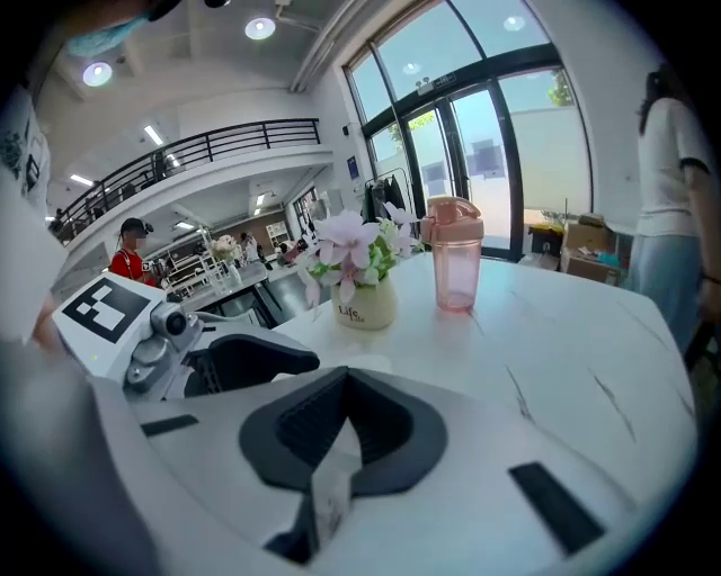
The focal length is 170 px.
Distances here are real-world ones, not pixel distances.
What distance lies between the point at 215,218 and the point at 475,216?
5914mm

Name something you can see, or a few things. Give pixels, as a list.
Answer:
- thin clear lid (330, 495)
- white marble table (575, 336)

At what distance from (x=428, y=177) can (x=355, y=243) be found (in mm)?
3063

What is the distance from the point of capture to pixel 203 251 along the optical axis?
108.53 inches

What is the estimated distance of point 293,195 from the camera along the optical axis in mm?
4656

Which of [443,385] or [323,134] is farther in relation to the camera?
[323,134]

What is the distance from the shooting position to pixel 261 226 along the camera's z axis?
4846 mm

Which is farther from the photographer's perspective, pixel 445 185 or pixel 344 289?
pixel 445 185

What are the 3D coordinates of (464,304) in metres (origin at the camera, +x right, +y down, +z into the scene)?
(0.191, 0.028, 0.254)

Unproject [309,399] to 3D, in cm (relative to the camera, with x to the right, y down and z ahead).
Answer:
(-1.9, 5.2, 7.0)

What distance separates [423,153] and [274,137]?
316.5 cm

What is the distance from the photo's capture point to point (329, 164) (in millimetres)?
3639

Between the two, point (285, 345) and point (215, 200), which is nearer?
point (285, 345)

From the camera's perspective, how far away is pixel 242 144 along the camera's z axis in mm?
2557

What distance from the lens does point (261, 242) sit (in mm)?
4913

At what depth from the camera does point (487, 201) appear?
6.021 ft

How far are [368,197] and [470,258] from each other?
10.647 ft

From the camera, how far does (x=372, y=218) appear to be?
3.136m
